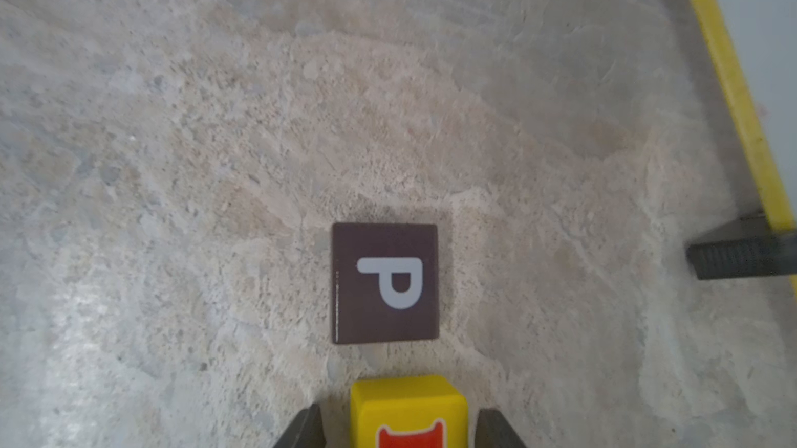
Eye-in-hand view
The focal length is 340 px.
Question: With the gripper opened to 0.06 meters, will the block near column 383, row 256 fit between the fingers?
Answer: yes

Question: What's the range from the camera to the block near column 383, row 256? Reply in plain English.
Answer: The camera's distance to the block near column 383, row 256 comes out to 0.10 meters.

